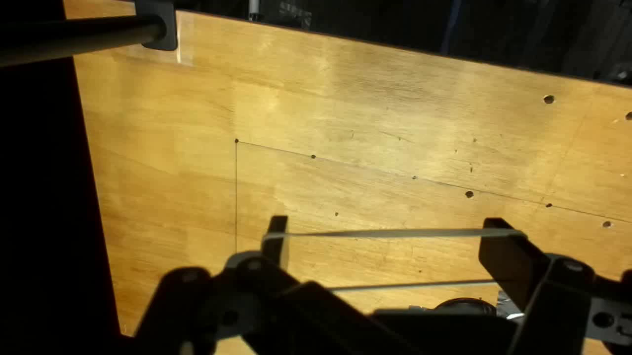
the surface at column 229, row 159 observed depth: 48 cm
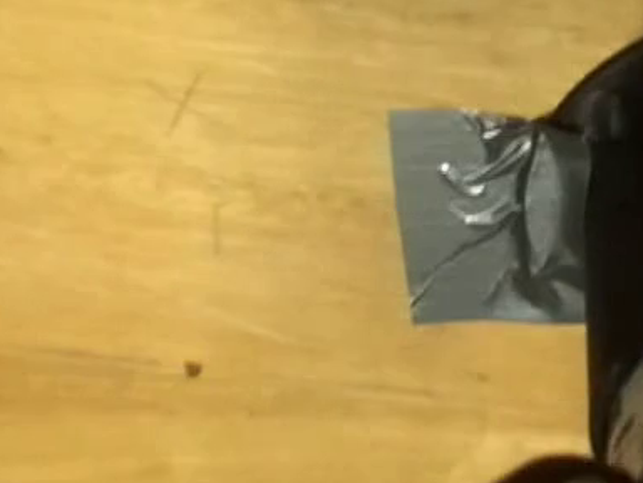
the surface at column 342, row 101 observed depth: 27 cm
